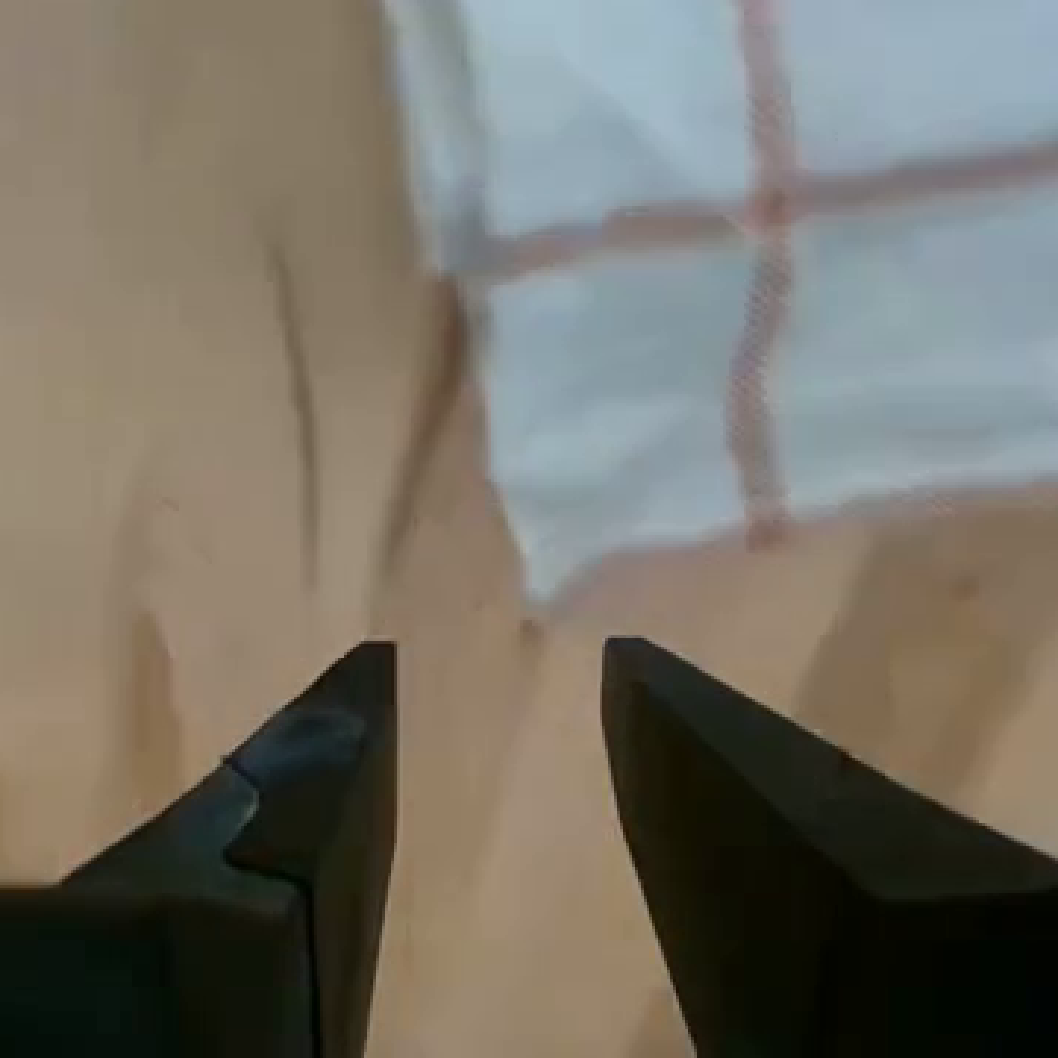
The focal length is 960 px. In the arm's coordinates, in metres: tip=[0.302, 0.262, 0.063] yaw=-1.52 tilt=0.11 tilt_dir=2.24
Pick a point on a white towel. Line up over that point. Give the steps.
White towel: at (906, 248)
Spot straight below the gripper: (505, 486)
Offset right in the picture ≈ 0.061 m
Offset up in the picture ≈ 0.041 m
Picture right, in the arm's axes = (cos(yaw), sin(yaw)) = (cos(-1.52), sin(-1.52)) = (0.051, -0.999)
Picture up, in the arm's axes = (-sin(yaw), cos(yaw)) = (0.999, 0.051)
Move = offset right * picture right + offset up * picture up = 0.061 * (0.051, -0.999) + 0.041 * (0.999, 0.051) = (0.044, -0.059) m
Target = tip + move = (0.302, 0.262) + (0.044, -0.059) = (0.346, 0.203) m
Distance to move = sqrt(0.044^2 + (-0.059)^2) = 0.074 m
Lined up to begin with (within 0.02 m)? 0.074 >= 0.02, so no
